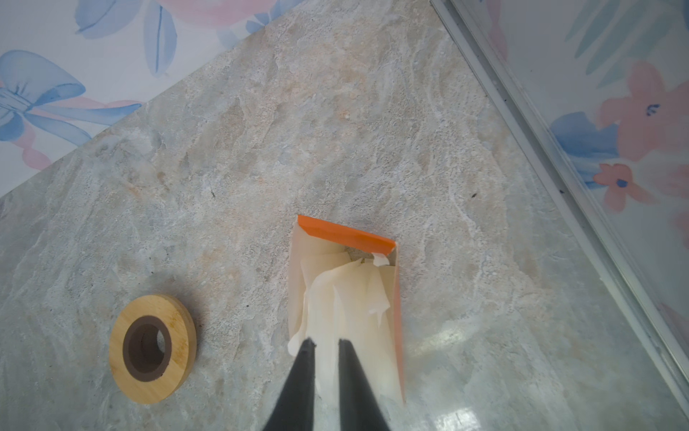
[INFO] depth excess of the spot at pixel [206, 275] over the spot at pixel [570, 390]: 8.0 cm.
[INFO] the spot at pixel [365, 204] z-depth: 25.1 cm.
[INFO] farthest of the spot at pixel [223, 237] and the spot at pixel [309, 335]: The spot at pixel [223, 237].
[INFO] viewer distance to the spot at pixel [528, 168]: 22.4 cm.
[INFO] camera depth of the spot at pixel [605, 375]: 19.5 cm.
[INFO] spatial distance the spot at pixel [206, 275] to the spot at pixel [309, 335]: 19.2 cm.
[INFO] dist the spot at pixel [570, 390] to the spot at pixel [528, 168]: 17.8 cm.
